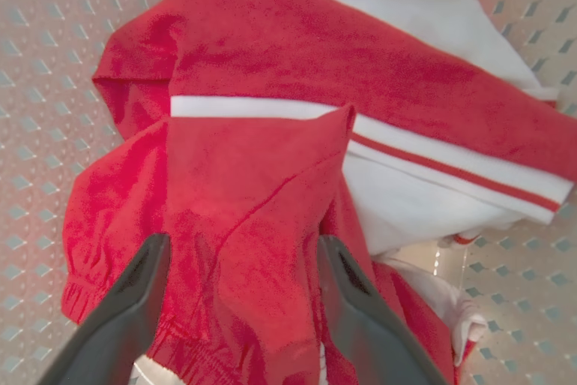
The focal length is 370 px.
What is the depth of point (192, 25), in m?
0.15
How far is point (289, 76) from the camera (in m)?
0.15
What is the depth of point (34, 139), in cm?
14.5
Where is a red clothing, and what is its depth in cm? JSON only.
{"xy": [278, 58], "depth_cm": 15.1}
